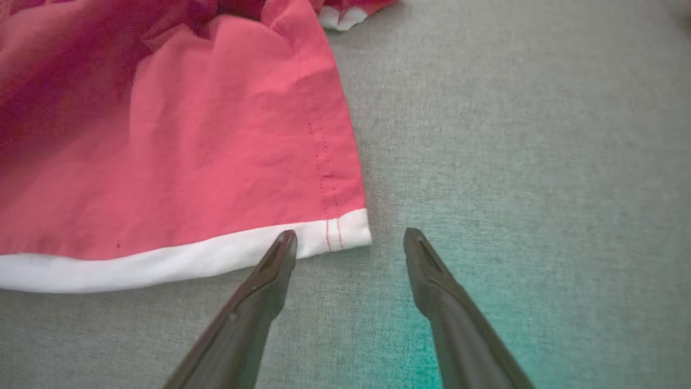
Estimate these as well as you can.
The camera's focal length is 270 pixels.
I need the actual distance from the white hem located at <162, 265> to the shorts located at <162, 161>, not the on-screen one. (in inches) 1.8in
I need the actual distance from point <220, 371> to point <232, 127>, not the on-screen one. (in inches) 4.1in
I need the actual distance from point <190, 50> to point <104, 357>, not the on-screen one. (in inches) 6.0in
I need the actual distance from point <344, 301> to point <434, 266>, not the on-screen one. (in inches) 1.7in
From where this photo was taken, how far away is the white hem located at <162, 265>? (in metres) 0.109m
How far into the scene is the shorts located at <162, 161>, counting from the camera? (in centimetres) 11.9cm
